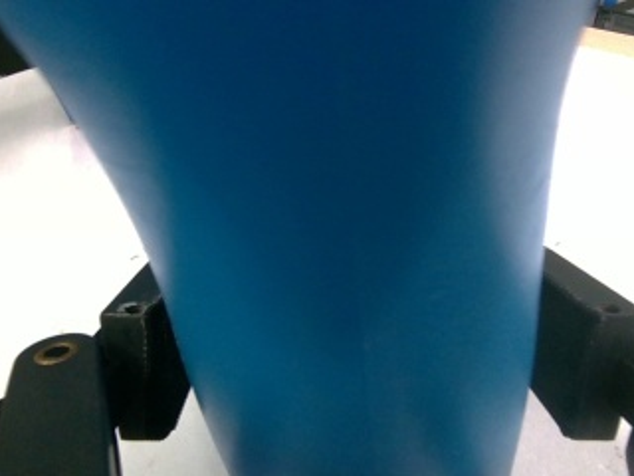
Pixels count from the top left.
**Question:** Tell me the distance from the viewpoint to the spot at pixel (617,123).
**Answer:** 24.2 cm

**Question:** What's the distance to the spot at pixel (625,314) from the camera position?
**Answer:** 6.7 cm

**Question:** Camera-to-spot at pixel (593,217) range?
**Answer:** 18.9 cm

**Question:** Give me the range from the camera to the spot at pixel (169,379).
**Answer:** 7.4 cm

